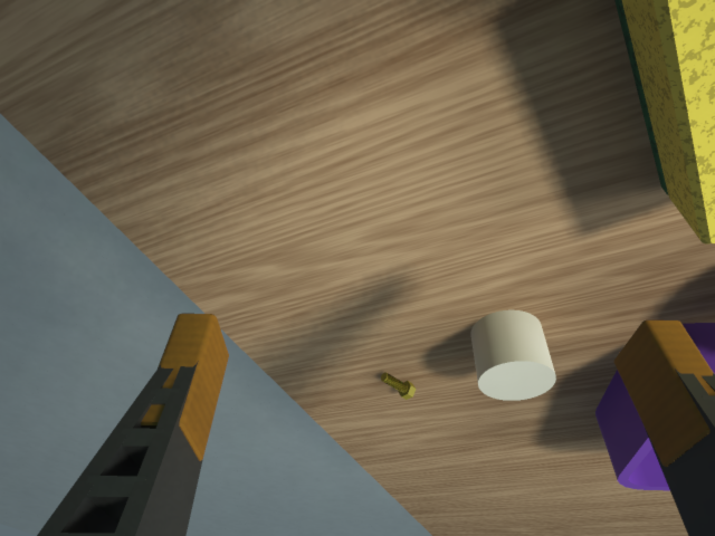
Query: Say the depth of the cylinder at (512, 356). Give it in meters.
Result: ~0.204 m
Query: Can you tell how far the bolt at (402, 386) is from the camera, in meters?
Result: ~0.270 m
Query: Looking at this photo, is pixel (426, 276) or pixel (499, 147) farther from where the picture was taken?
Result: pixel (426, 276)
Query: Could you figure out which of pixel (40, 295) and pixel (24, 107) is farther away?
Result: pixel (40, 295)
Query: does pixel (277, 84) sit further than 0.07 m away from the lens
Result: yes
Query: Check if pixel (168, 326) is closer to camera than pixel (647, 448).
Result: no
